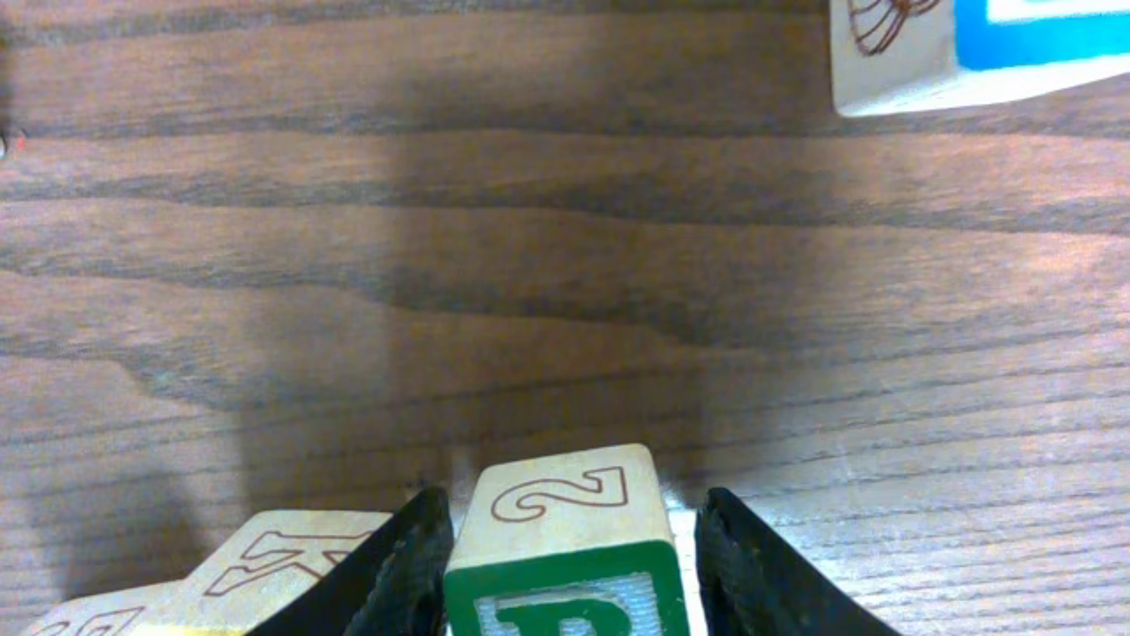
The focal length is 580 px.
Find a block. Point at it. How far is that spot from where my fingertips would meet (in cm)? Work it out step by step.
Where the fingertips would meet: at (563, 521), depth ≈ 9.5 cm
Block: at (562, 566), depth ≈ 7.2 cm
Ahead = object depth - fingertip depth = 7.2 - 9.5 = -2.3 cm
Right of the fingertips ≈ 0.0 cm
Down from the fingertips ≈ -0.3 cm
Distance = √(ahead² + right² + down²) = √((-2.3)² + 0.0² + (-0.3)²) = 2.3 cm
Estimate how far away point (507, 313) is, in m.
0.10
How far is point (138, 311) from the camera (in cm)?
9.7
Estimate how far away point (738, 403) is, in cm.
9.8
